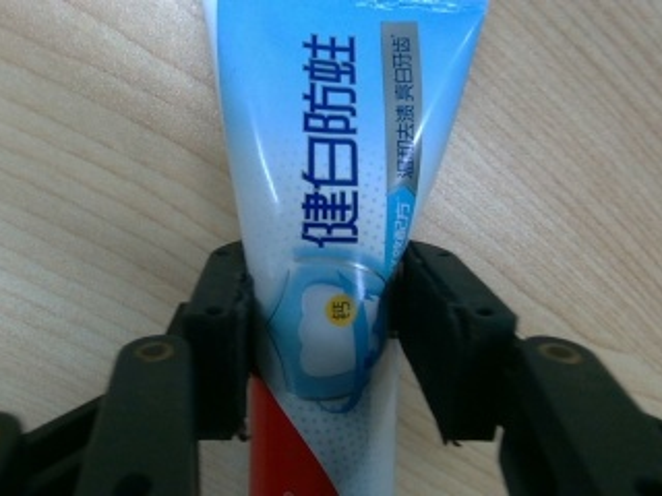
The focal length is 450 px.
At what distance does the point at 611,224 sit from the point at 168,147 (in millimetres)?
115

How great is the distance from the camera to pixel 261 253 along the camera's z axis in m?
0.078

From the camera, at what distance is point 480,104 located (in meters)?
0.113

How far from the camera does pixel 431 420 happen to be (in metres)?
0.130

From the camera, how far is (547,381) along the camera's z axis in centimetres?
6.4

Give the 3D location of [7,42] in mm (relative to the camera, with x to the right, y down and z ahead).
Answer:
(-70, -45, 90)

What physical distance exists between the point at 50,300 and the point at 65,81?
52 mm

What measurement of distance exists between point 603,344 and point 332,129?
107 mm

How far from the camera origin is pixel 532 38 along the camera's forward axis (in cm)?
11.2

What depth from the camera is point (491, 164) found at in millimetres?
117

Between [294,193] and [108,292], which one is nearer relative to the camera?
[294,193]

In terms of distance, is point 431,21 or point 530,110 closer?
point 431,21

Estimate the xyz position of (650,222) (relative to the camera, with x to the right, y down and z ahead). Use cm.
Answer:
(8.5, -0.7, 12.8)

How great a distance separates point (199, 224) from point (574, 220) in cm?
9.7

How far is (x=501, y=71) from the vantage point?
0.368 ft

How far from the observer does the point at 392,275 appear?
8.2cm

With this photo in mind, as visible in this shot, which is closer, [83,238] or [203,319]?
[203,319]

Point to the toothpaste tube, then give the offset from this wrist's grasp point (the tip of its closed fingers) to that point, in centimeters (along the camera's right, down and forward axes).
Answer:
[338,187], offset (0.3, -1.7, -3.6)
